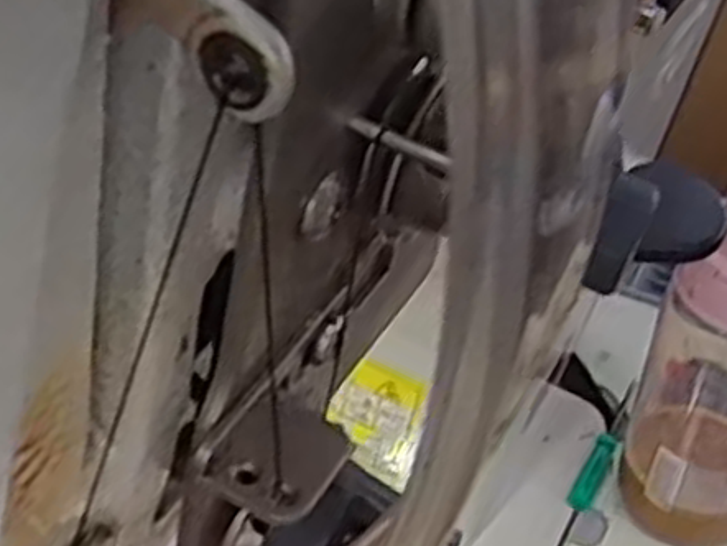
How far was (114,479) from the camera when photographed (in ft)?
0.323

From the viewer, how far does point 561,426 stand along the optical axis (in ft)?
1.984

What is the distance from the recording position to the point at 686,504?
51.8 cm

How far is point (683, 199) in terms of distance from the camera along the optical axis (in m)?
0.402

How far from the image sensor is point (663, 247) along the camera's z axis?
1.285 ft

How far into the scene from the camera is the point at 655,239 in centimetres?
39.1

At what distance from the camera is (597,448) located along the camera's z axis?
58.0 centimetres

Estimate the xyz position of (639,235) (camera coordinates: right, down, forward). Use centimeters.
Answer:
(9.7, -1.3, 39.4)

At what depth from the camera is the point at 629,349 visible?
2.111 ft

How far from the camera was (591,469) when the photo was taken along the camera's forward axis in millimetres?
567
